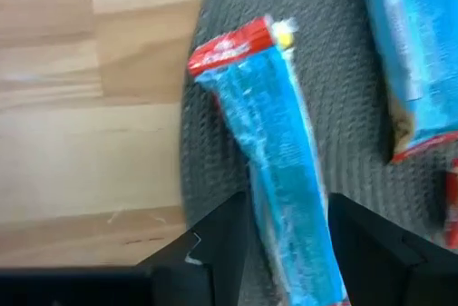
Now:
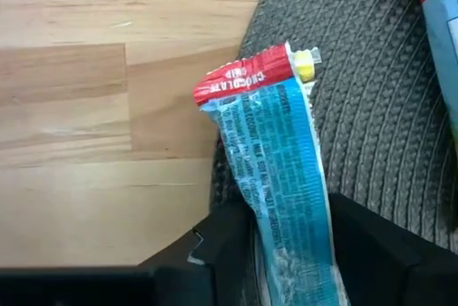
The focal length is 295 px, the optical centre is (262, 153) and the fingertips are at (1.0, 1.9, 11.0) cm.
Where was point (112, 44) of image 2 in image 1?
out of view
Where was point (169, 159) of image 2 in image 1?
[139, 104]
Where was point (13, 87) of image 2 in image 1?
out of view
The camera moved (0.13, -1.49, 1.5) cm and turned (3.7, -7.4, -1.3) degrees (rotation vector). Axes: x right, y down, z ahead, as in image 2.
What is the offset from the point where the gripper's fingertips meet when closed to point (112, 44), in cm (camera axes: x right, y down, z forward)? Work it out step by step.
In image 1: out of view, so can't triangulate
Depth by eye ≈ 10.8 cm
Right of the camera = (x - centre x) * depth / focal length = (112 - 262) * 10.8 / 295 = -5.5 cm
Down from the camera = (y - centre y) * depth / focal length = (44 - 153) * 10.8 / 295 = -4.0 cm
Offset = (right, down, depth) - fingertips = (-5.5, -4.0, 10.8) - (1.0, 1.9, 11.0) = (-6.5, -5.9, -0.2) cm
Between the fingers? no
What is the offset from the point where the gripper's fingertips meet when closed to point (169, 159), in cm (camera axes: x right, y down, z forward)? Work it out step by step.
In image 1: (139, 104)
Lens distortion: small
Corrected for the turn = (139, 104) rotated by (-3.7, 7.4, 1.3) degrees = (183, 123)
Disparity in y = 123 - 159 = -36 px
Pixels from centre = 123 - 153 = -30 px
Depth = (focal length * move down - pixels from centre * move ahead) / disparity = (295 * (-1.49) - (-30) * 1.5) / (-36) = (-439.55 - (-45)) / (-36) = -394.55 / (-36) = 11.0 cm
Right of the camera = (x - centre x) * depth / focal length = (169 - 262) * 11.0 / 295 = -3.5 cm
Down from the camera = (y - centre y) * depth / focal length = (159 - 153) * 11.0 / 295 = 0.2 cm
Offset = (right, down, depth) - fingertips = (-3.5, 0.2, 11.0) - (1.0, 1.9, 11.0) = (-4.5, -1.7, 0.0) cm
Between the fingers? maybe
